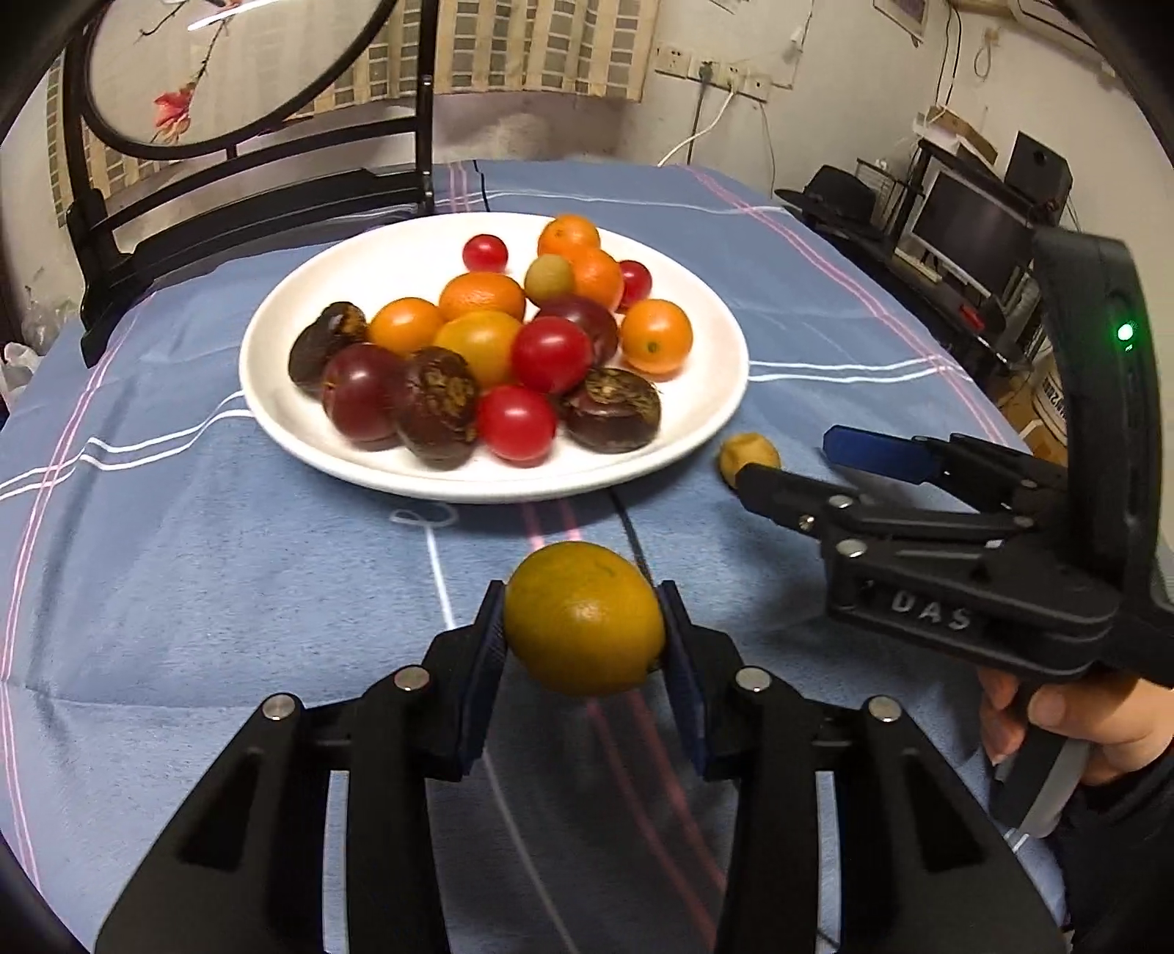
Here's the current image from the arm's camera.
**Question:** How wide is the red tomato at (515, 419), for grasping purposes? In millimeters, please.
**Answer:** Approximately 29 mm.

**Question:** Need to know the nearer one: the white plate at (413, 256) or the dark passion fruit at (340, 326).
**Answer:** Going with the dark passion fruit.

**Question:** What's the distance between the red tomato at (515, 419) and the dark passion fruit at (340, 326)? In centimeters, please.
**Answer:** It's about 8.6 cm.

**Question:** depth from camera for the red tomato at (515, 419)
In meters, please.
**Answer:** The red tomato at (515, 419) sits about 0.158 m away.

